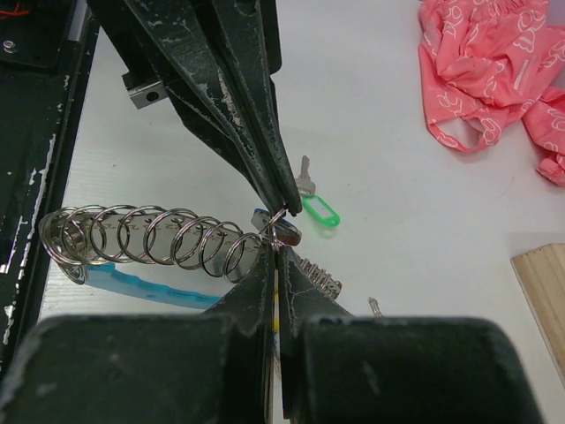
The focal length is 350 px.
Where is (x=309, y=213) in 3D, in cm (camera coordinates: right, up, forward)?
(2.7, 0.0, 34.4)

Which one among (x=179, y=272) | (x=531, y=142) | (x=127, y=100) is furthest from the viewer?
(x=531, y=142)

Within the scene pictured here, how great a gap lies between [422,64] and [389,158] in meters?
0.221

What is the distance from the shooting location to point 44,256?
0.816ft

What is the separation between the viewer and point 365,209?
1.216 ft

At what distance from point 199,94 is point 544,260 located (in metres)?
0.416

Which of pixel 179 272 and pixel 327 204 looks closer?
pixel 179 272

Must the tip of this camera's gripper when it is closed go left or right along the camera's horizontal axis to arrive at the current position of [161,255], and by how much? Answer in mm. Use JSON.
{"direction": "left", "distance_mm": 48}

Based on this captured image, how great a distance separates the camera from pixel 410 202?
0.399m

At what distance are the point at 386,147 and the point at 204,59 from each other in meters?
0.347

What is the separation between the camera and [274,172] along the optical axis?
0.136 meters

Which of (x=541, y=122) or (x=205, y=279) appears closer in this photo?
(x=205, y=279)

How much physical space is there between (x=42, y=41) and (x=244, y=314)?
0.368 metres

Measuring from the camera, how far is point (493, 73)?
505 mm

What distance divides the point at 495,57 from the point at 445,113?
0.429 ft

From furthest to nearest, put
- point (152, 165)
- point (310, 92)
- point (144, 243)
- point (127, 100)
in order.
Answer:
point (310, 92) > point (127, 100) > point (152, 165) > point (144, 243)

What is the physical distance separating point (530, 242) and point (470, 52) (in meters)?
0.305

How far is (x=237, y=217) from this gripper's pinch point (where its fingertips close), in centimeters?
17.0

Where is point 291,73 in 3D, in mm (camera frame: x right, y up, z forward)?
(12, 173, 428)

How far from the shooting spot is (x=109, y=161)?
0.978 ft

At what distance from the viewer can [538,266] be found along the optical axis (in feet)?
1.250

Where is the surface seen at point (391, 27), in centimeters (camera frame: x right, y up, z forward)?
(18.0, 30.5, 56.2)

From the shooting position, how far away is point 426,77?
519mm

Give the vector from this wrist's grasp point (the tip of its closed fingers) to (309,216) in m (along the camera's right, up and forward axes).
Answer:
(0.029, 0.013, 0.193)

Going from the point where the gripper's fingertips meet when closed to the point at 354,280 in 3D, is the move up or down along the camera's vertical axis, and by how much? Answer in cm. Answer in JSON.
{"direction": "down", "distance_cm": 4.7}

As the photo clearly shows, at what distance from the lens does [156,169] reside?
30.9cm
